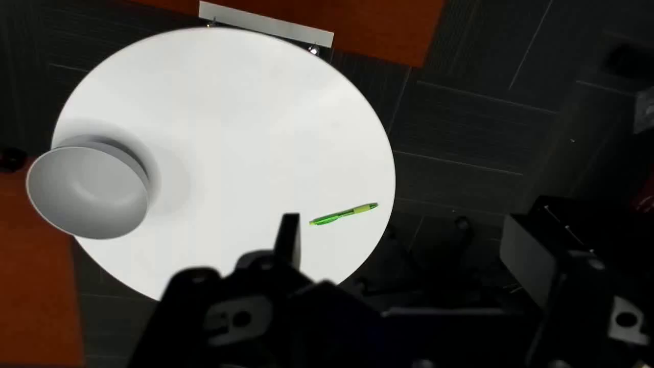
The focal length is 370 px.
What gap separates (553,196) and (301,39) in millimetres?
1427

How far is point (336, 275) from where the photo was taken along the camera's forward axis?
0.81 metres

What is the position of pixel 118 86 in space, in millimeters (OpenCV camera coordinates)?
(-318, -149, 565)

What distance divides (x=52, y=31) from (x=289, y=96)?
1106mm

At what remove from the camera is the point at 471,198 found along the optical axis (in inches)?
70.51

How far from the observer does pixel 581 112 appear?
1617mm

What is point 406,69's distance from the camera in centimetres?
142.6

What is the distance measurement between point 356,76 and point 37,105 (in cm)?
115.7

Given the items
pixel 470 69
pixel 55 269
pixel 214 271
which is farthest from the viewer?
pixel 55 269

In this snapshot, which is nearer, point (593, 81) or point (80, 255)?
point (593, 81)

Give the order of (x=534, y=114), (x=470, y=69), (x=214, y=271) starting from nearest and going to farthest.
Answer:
(x=214, y=271) < (x=470, y=69) < (x=534, y=114)

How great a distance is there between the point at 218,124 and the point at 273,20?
76.8cm

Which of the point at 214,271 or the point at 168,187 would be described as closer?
the point at 214,271

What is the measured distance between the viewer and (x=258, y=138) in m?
0.64

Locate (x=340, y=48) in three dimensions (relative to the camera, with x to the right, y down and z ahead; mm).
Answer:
(36, -489, 1339)

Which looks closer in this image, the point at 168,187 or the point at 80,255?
the point at 168,187

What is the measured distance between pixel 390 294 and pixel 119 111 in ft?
5.35

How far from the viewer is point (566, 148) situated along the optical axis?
1.71 m

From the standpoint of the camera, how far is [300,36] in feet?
4.17

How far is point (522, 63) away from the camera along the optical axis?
1469 mm

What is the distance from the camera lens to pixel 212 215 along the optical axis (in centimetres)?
70.7

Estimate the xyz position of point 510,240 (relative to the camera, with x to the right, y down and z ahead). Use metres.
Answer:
(0.074, 0.023, 0.153)

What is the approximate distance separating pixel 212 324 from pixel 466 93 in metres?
1.57
